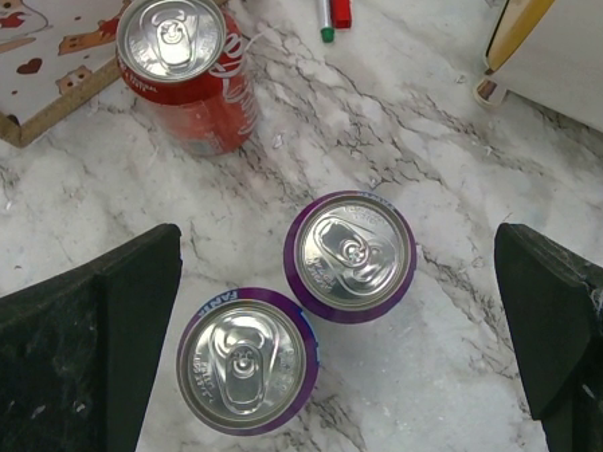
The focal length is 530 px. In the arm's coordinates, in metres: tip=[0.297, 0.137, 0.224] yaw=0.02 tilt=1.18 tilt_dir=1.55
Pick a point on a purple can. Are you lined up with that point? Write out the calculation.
Purple can: at (247, 350)
Where the gripper would land if lowered straight down: (326, 271)
Gap right in the picture ≈ -0.035 m
Gap up in the picture ≈ -0.034 m
Picture right, in the arm's axes = (cos(yaw), sin(yaw)) = (cos(0.02), sin(0.02)) = (1.000, 0.020)
Picture up, in the arm's axes = (-sin(yaw), cos(yaw)) = (-0.020, 1.000)
Move = gap right × picture right + gap up × picture up = -0.035 × (1.000, 0.020) + (-0.034) × (-0.020, 1.000) = (-0.034, -0.035) m
Target = tip + move = (0.297, 0.137) + (-0.034, -0.035) = (0.263, 0.102) m
Length of the move = √((-0.034)² + (-0.035)²) = 0.049 m
Lined up (within 0.02 m)? 0.049 ≥ 0.02, so no
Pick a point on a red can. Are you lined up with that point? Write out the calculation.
Red can: at (179, 42)
Where the gripper would land if lowered straight down: (326, 271)
Gap right in the picture ≈ -0.075 m
Gap up in the picture ≈ 0.114 m
Picture right, in the arm's axes = (cos(yaw), sin(yaw)) = (cos(0.02), sin(0.02)) = (1.000, 0.020)
Picture up, in the arm's axes = (-sin(yaw), cos(yaw)) = (-0.020, 1.000)
Move = gap right × picture right + gap up × picture up = -0.075 × (1.000, 0.020) + 0.114 × (-0.020, 1.000) = (-0.077, 0.113) m
Target = tip + move = (0.297, 0.137) + (-0.077, 0.113) = (0.220, 0.250) m
Length of the move = √((-0.077)² + 0.113²) = 0.137 m
Lined up (within 0.02 m)? 0.137 ≥ 0.02, so no
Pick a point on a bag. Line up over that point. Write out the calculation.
Bag: at (27, 11)
Where the gripper would land if lowered straight down: (326, 271)
Gap right in the picture ≈ -0.157 m
Gap up in the picture ≈ 0.135 m
Picture right, in the arm's axes = (cos(yaw), sin(yaw)) = (cos(0.02), sin(0.02)) = (1.000, 0.020)
Picture up, in the arm's axes = (-sin(yaw), cos(yaw)) = (-0.020, 1.000)
Move = gap right × picture right + gap up × picture up = -0.157 × (1.000, 0.020) + 0.135 × (-0.020, 1.000) = (-0.160, 0.132) m
Target = tip + move = (0.297, 0.137) + (-0.160, 0.132) = (0.137, 0.269) m
Length of the move = √((-0.160)² + 0.132²) = 0.207 m
Lined up before the move (within 0.02 m)? 0.207 ≥ 0.02, so no
